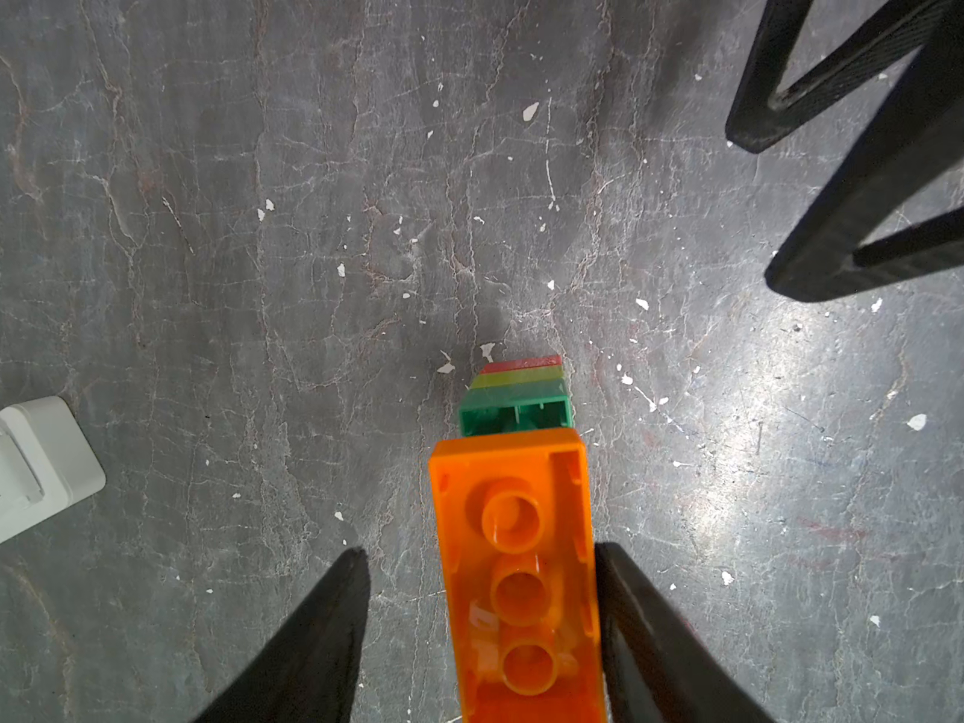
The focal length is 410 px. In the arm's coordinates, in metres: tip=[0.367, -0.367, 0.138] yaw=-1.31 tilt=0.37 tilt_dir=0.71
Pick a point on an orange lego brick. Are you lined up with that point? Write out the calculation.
Orange lego brick: pixel (519, 563)
Going straight down, the gripper lands at: (479, 574)
Offset right in the picture ≈ 0.010 m
Offset up in the picture ≈ 0.011 m
Picture right, in the arm's axes = (cos(yaw), sin(yaw)) = (cos(-1.31), sin(-1.31)) = (0.258, -0.966)
Picture up, in the arm's axes = (-sin(yaw), cos(yaw)) = (0.966, 0.258)
Move = offset right * picture right + offset up * picture up = 0.010 * (0.258, -0.966) + 0.011 * (0.966, 0.258) = (0.013, -0.007) m
New position = tip + move = (0.367, -0.367) + (0.013, -0.007) = (0.380, -0.374) m
Length of the move = sqrt(0.013^2 + (-0.007)^2) = 0.015 m
Lined up (within 0.02 m)? 0.015 < 0.02, so yes
